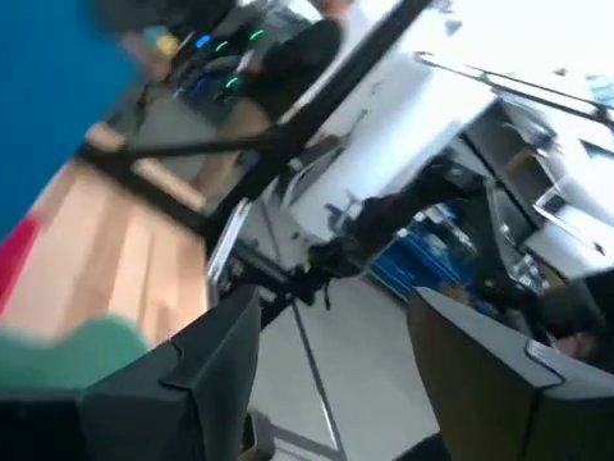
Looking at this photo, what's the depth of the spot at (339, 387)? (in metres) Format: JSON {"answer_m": 2.696}
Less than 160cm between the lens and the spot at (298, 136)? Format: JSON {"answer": true}
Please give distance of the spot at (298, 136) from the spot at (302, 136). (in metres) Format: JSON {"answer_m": 0.007}
